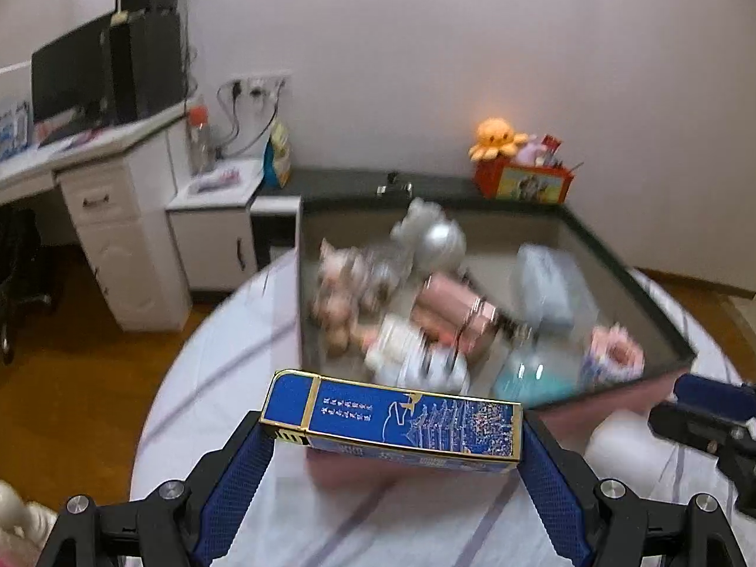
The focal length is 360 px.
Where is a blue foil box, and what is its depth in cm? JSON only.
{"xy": [323, 413], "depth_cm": 10.1}
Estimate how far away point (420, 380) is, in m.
0.17
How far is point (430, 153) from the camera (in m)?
1.30
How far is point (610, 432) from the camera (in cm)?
18.7
